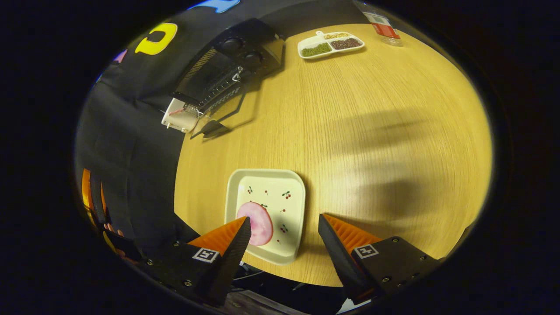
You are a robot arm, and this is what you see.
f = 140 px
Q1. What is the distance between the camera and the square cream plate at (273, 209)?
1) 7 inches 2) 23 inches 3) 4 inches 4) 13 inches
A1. 1

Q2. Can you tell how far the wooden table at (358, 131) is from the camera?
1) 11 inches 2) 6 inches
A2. 2

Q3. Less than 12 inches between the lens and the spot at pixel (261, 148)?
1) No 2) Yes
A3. 2

